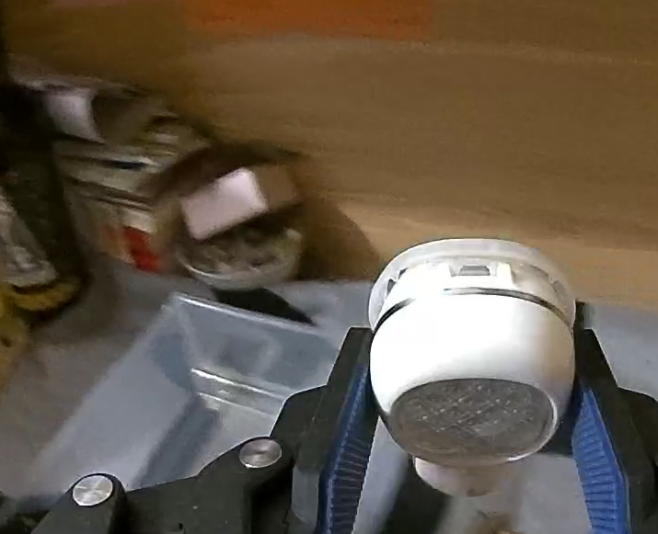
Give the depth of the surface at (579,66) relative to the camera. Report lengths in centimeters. 36.3cm
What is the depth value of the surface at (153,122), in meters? 0.488m
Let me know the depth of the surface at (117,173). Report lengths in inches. 16.6in
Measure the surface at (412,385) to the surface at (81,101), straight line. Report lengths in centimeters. 38.4cm
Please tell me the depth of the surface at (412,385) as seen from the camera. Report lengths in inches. 3.8in
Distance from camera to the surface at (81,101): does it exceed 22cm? yep
